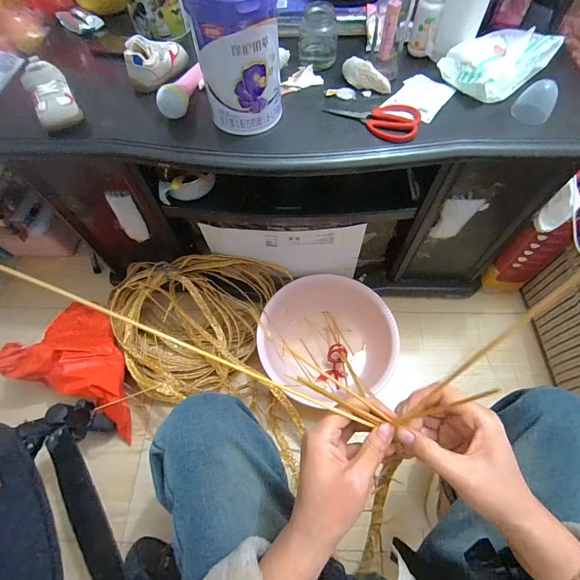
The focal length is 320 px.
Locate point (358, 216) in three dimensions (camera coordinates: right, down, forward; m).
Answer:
(0.160, -0.171, 0.741)

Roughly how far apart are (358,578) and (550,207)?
2.525 ft

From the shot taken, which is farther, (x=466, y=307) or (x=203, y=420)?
(x=466, y=307)

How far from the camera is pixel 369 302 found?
86.4 cm

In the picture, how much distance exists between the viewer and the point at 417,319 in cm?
96.7

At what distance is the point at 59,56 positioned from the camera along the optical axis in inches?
31.24

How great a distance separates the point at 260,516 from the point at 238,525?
29mm

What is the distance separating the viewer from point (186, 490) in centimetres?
37.6

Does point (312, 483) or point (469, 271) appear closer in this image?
point (312, 483)

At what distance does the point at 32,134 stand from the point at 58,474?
2.065ft

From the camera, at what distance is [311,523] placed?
26.5cm

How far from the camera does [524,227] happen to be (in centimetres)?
77.6

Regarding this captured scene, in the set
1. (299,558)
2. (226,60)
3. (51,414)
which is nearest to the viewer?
(299,558)

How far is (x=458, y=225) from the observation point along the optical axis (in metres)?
0.732

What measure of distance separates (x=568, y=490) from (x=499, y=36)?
73.7cm

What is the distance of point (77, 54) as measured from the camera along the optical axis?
2.684 feet

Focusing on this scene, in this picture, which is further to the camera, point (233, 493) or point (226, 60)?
point (226, 60)

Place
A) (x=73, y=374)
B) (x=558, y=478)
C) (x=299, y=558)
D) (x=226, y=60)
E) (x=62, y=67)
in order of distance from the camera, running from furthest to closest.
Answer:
1. (x=62, y=67)
2. (x=73, y=374)
3. (x=226, y=60)
4. (x=558, y=478)
5. (x=299, y=558)

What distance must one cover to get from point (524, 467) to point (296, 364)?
56.3 centimetres

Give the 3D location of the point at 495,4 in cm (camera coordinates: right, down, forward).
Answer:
(40.5, -56.2, 62.7)

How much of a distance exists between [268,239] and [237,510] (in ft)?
1.821

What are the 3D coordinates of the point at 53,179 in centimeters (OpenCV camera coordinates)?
(-49.8, -23.2, 67.0)

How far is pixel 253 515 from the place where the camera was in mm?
384
